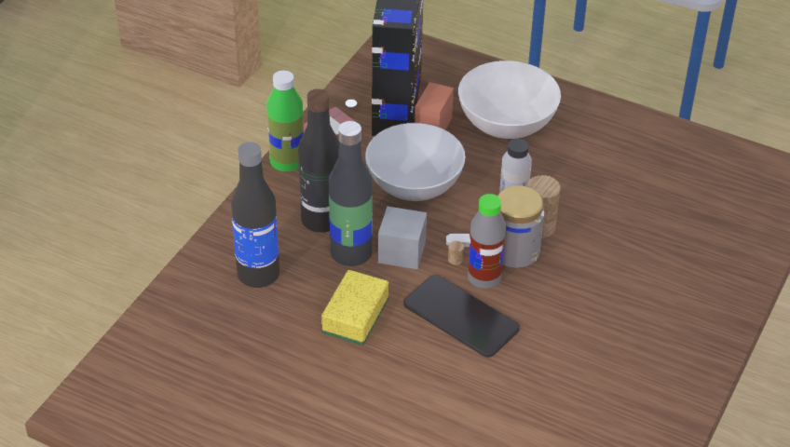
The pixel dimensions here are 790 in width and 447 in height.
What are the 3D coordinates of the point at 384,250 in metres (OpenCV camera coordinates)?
(-0.015, 0.039, 2.134)

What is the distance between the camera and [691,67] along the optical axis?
11.344 feet

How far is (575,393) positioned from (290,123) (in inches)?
23.18

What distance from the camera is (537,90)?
2.390 m

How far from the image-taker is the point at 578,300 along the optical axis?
2106 millimetres

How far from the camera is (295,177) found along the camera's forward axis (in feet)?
7.484

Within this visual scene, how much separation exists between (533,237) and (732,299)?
0.291 meters

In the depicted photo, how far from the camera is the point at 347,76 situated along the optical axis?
2.456m

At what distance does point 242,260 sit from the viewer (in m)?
2.086

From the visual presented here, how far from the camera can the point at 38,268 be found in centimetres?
335.6

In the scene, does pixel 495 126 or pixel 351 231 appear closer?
pixel 351 231

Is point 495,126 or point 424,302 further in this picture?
point 495,126

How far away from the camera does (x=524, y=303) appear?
2101 mm

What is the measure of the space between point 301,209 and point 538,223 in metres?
0.348

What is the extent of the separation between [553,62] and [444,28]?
0.312 m

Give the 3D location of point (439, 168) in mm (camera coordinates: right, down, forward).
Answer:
(67, -84, 2285)

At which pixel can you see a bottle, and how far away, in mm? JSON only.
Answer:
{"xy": [350, 200], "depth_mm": 2060}

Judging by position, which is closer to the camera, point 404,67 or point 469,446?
point 469,446
